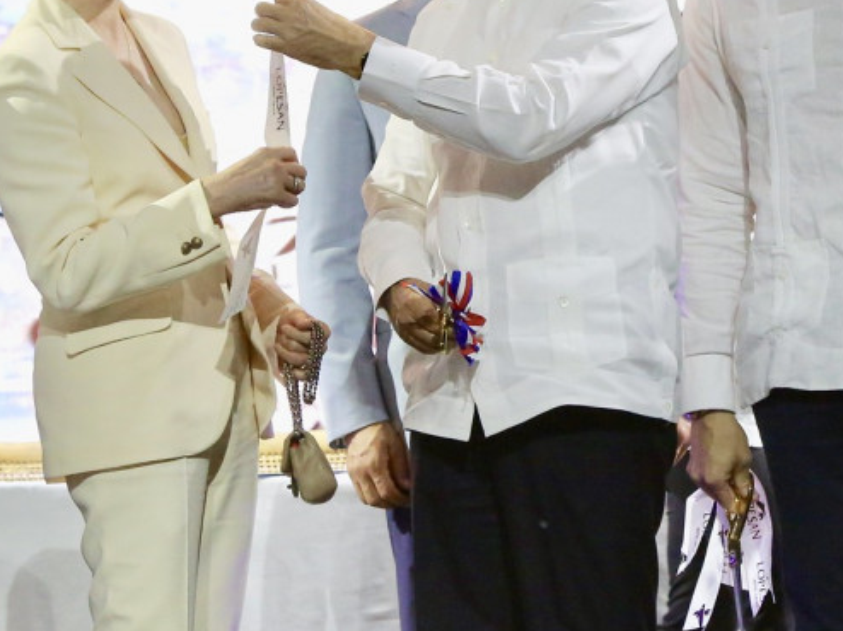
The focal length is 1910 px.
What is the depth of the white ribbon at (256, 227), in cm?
268.2
